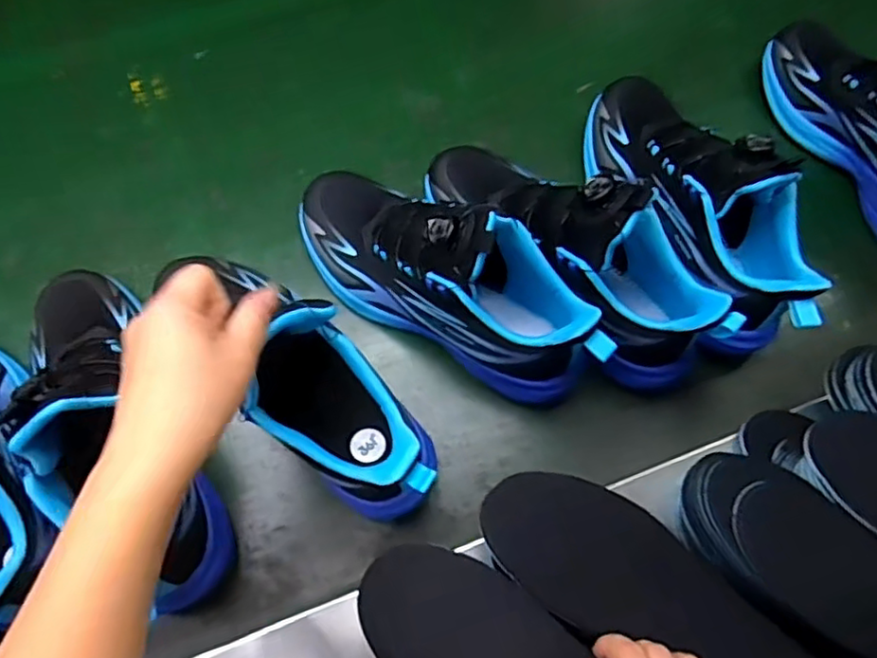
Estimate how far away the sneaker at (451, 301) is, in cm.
51.2
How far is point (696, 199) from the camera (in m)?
0.496
